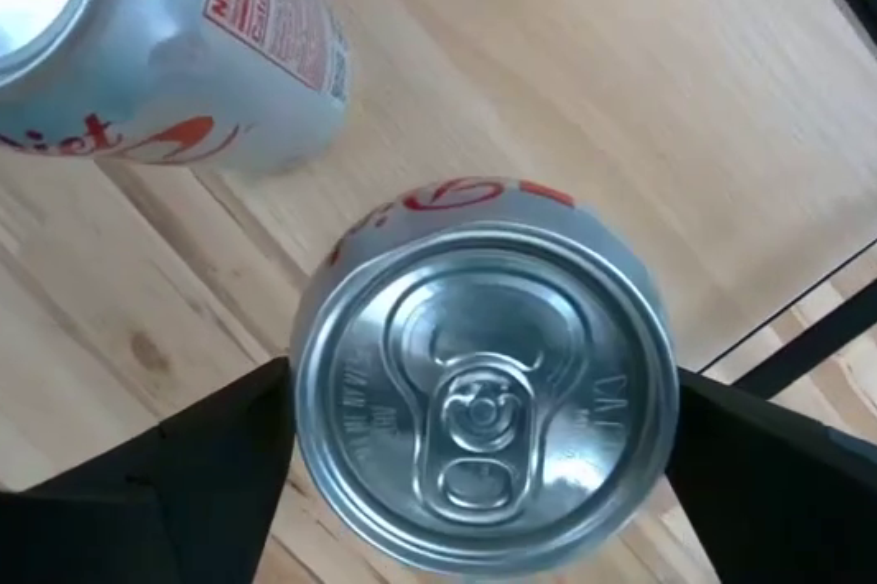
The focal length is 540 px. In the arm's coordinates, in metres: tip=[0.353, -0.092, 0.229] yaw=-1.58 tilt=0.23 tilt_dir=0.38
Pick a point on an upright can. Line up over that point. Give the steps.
Upright can: pixel (484, 389)
Spot straight below the gripper: (483, 380)
Offset right in the image ≈ 0.000 m
Offset up in the image ≈ 0.005 m
Image right, in the arm's axes = (cos(yaw), sin(yaw)) = (cos(-1.58), sin(-1.58)) = (-0.009, -1.000)
Image up, in the arm's axes = (-sin(yaw), cos(yaw)) = (1.000, -0.009)
Move = offset right · image right + offset up · image up = 0.000 · (-0.009, -1.000) + 0.005 · (1.000, -0.009) = (0.005, 0.000) m
Goal = tip + move = (0.353, -0.092) + (0.005, 0.000) = (0.358, -0.092) m
Distance to move = √(0.005² + 0.000²) = 0.005 m
Lined up before moving (within 0.02 m)? 0.005 < 0.02, so yes
